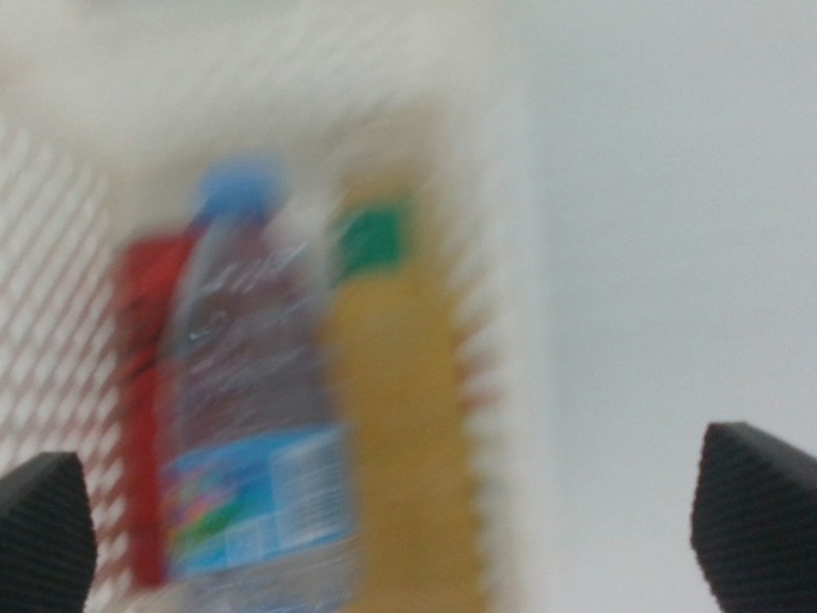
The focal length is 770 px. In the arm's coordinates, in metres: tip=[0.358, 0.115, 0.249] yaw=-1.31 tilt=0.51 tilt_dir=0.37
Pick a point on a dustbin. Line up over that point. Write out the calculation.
Dustbin: pixel (0, 239)
Going straight down, the gripper lands at: (406, 441)
Gap right in the picture: about -0.137 m
Gap up in the picture: about 0.077 m
Picture right, in the arm's axes = (cos(yaw), sin(yaw)) = (cos(-1.31), sin(-1.31)) = (0.258, -0.966)
Picture up, in the arm's axes = (-sin(yaw), cos(yaw)) = (0.966, 0.258)
Move = gap right * picture right + gap up * picture up = -0.137 * (0.258, -0.966) + 0.077 * (0.966, 0.258) = (0.039, 0.152) m
New position = tip + move = (0.358, 0.115) + (0.039, 0.152) = (0.397, 0.267) m
Distance to move = sqrt(0.039^2 + 0.152^2) = 0.157 m
Already lined up (within 0.02 m)? 0.157 >= 0.02, so no
